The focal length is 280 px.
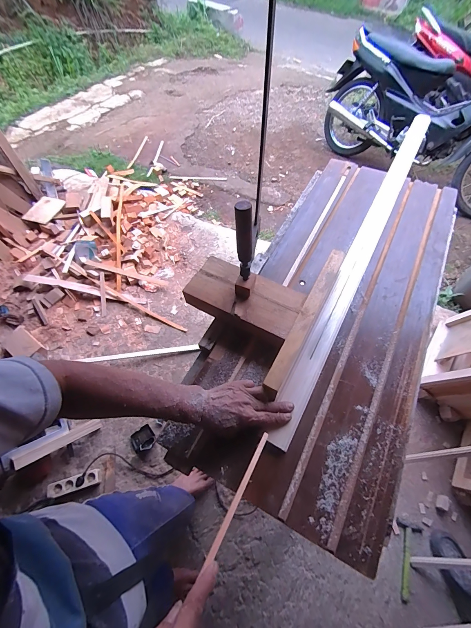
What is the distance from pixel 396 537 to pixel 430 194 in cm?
120.2

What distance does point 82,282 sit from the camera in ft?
5.467

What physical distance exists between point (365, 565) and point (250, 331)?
1.362ft

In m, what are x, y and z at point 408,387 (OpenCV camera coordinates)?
(0.332, 0.141, 0.533)

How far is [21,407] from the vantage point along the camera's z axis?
263 millimetres

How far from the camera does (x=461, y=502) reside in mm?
1055

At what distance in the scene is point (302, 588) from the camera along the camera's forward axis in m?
0.973

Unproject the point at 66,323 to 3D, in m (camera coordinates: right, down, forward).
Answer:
(-0.952, 0.054, 1.554)

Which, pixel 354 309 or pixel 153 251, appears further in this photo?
pixel 153 251

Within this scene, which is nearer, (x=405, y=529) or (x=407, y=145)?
(x=407, y=145)

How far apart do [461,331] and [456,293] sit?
1.429 ft

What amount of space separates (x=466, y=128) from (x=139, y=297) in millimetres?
2497

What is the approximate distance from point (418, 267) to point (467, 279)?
1226mm

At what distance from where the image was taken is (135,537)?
47.4cm

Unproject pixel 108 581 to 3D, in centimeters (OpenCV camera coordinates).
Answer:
(-16.0, 33.7, 34.5)

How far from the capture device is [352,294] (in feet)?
2.129

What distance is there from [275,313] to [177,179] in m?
2.203

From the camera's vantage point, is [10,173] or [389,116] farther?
[389,116]

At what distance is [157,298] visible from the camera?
1.650 m

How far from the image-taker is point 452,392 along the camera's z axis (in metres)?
1.144

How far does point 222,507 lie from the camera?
1.105 metres

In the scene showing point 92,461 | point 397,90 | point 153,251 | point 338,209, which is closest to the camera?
point 338,209

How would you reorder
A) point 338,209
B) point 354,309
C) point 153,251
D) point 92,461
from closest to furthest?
point 354,309 → point 338,209 → point 92,461 → point 153,251
